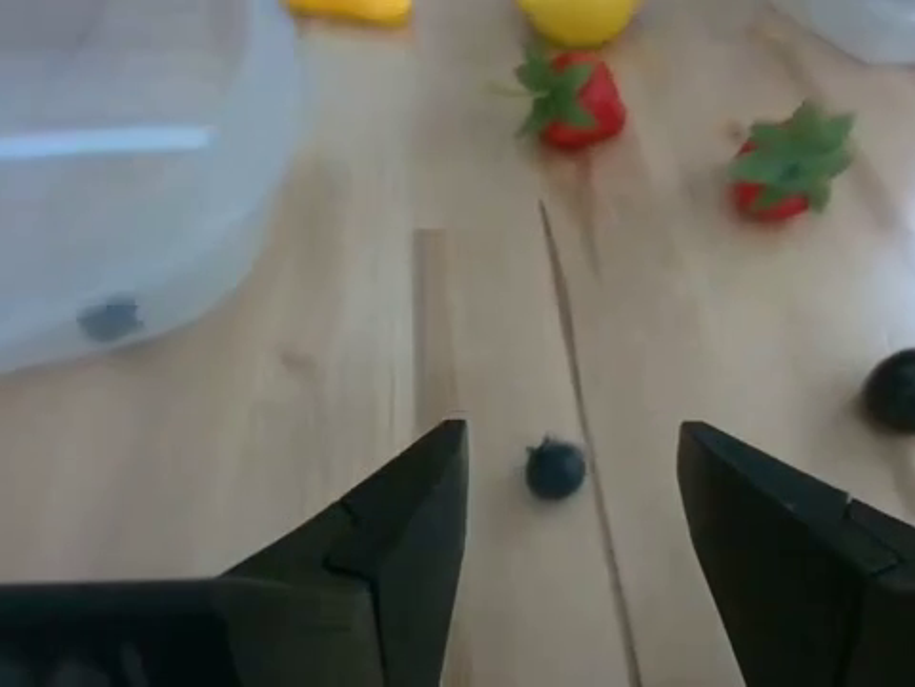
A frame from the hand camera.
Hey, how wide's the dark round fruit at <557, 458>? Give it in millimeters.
14 mm
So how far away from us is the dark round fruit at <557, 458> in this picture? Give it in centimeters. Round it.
15 cm
